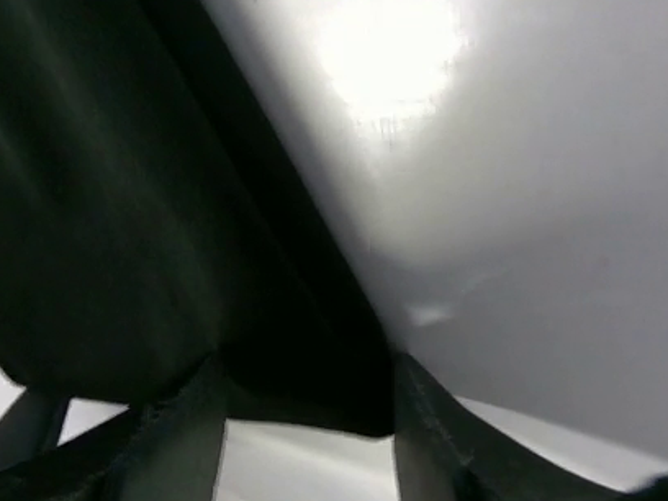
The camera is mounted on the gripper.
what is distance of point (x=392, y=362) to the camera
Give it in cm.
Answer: 14.4 cm.
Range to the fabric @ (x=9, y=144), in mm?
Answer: 154 mm.
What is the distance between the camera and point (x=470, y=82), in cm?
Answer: 9.3 cm.
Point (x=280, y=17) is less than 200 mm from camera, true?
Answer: Yes.
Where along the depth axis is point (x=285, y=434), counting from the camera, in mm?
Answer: 201 mm.
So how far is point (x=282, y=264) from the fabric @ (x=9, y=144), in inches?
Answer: 3.0 in.
